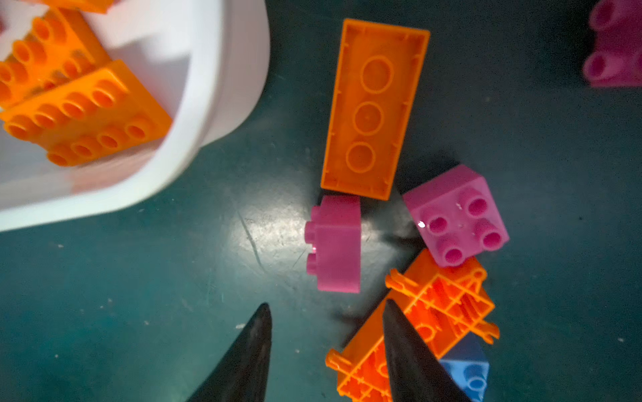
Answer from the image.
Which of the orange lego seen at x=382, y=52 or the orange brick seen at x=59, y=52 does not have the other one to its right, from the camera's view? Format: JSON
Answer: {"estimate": "the orange lego"}
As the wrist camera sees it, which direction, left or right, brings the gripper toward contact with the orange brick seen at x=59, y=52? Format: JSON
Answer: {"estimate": "left"}
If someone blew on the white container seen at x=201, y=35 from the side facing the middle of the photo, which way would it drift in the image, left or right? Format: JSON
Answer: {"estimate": "left"}
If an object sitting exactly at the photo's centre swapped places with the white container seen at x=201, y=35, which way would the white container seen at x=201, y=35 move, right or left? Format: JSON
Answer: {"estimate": "right"}
